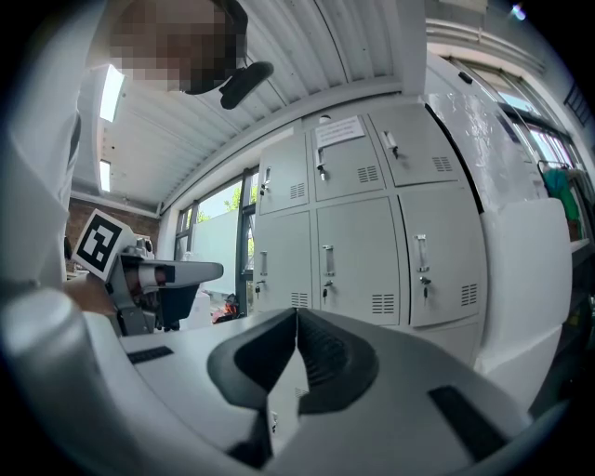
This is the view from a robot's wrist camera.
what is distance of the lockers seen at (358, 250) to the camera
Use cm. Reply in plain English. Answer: The lockers seen at (358, 250) lies at roughly 44.0 cm from the camera.
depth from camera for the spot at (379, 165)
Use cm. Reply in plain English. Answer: The camera is separated from the spot at (379, 165) by 44.4 cm.
